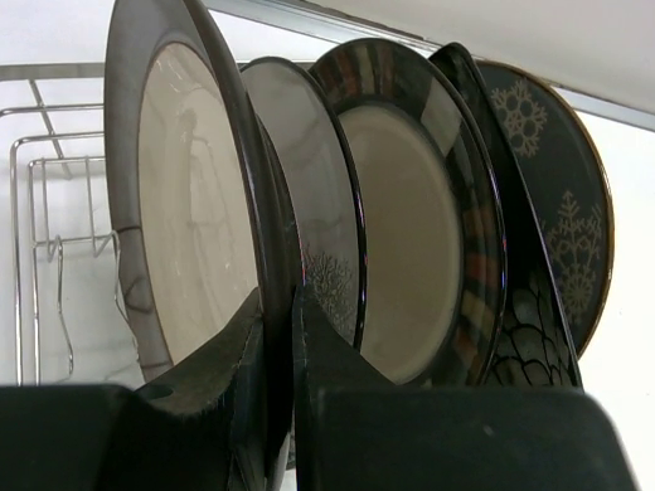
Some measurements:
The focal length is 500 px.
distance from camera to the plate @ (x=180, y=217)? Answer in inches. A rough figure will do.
About 9 inches
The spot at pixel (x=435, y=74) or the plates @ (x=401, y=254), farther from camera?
The plates @ (x=401, y=254)
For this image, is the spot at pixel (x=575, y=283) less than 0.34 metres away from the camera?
Yep
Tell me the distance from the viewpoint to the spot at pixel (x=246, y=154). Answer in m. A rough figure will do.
About 0.12 metres
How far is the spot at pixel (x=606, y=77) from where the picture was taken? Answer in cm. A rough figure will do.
About 55 centimetres
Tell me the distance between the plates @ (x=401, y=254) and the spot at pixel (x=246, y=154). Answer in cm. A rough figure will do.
About 15 centimetres
